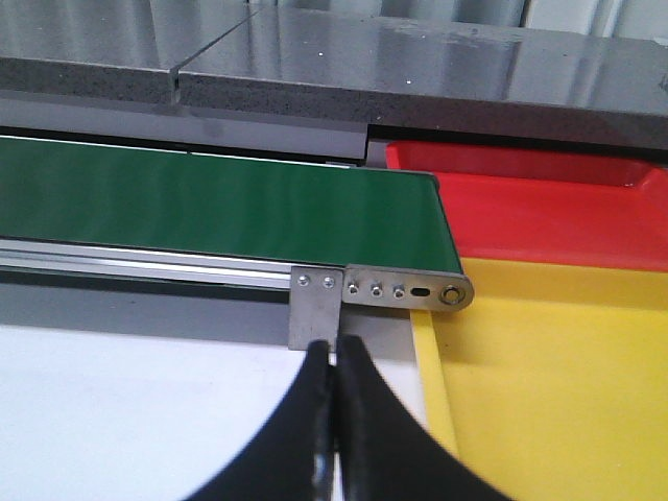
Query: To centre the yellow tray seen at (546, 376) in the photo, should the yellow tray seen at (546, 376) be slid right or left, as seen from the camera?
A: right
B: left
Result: B
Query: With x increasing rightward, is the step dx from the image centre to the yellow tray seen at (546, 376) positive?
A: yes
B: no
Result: A
